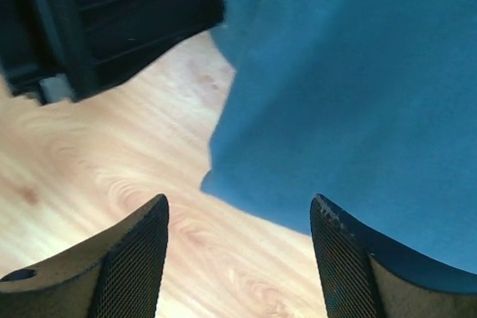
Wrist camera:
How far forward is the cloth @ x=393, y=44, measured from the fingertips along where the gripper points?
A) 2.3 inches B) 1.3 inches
A)
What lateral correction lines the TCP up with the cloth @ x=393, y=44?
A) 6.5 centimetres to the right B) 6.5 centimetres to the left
A)
